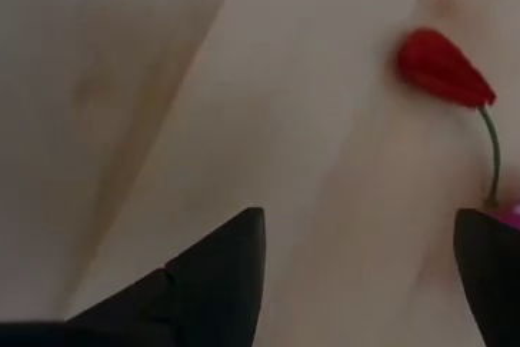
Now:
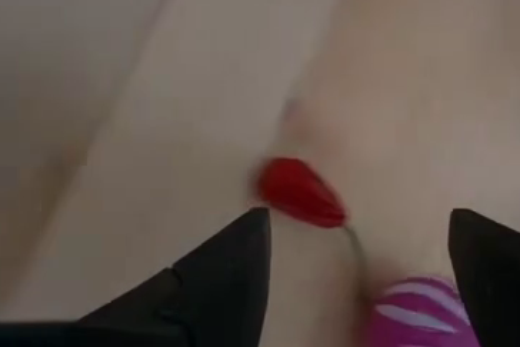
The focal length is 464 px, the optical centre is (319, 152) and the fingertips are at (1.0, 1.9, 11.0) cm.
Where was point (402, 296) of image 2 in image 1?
out of view
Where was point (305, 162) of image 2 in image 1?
[448, 37]
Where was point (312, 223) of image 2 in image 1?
[453, 102]
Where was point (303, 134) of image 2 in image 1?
[447, 7]
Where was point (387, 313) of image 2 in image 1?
out of view
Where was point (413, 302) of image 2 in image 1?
out of view
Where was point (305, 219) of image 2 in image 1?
[445, 98]
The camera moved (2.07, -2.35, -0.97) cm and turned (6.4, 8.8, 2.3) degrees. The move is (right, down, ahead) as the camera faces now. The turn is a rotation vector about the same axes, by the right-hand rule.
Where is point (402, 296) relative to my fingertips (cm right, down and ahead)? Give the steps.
In image 1: out of view, so can't triangulate
Estimated depth ≈ 15.6 cm
Right of the camera = (x - centre x) * depth / focal length = (402 - 319) * 15.6 / 464 = 2.8 cm
Down from the camera = (y - centre y) * depth / focal length = (296 - 152) * 15.6 / 464 = 4.8 cm
Offset = (right, down, depth) - fingertips = (2.8, 4.8, 15.6) - (1.0, 1.9, 11.0) = (1.8, 2.9, 4.6) cm
If I closed now, would that point be between the fingertips? no
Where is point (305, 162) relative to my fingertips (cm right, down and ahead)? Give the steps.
In image 1: (448, 37)
Lens distortion: small
Corrected for the turn = (448, 37) rotated by (-6.4, -8.8, -2.3) degrees = (368, 90)
Parallax in y = 90 - 162 = -72 px
Pixels from centre = 90 - 152 = -62 px
Depth = (focal length * move down - pixels from centre * move ahead) / parallax = (464 * (-2.35) - (-62) * (-0.97)) / (-72) = (-1090.4 - 60.14) / (-72) = -1150.54 / (-72) = 16.0 cm
Right of the camera = (x - centre x) * depth / focal length = (305 - 319) * 16.0 / 464 = -0.5 cm
Down from the camera = (y - centre y) * depth / focal length = (162 - 152) * 16.0 / 464 = 0.3 cm
Offset = (right, down, depth) - fingertips = (-0.5, 0.3, 16.0) - (1.0, 1.9, 11.0) = (-1.5, -1.6, 5.0) cm
If I closed now, would that point be between the fingertips? no
